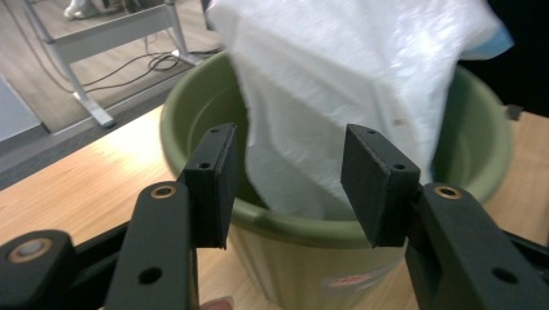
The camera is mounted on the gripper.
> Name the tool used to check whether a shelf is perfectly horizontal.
A spirit level
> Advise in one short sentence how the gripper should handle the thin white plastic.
Pinch a gathered fold of it gently and lift slowly so it doesn't tear or snag on the rim.
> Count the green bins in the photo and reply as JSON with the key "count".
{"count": 1}
> What is the depth value of the spot at pixel (140, 222)? (in inches)
2.4in
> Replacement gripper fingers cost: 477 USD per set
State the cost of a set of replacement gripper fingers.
477 USD per set
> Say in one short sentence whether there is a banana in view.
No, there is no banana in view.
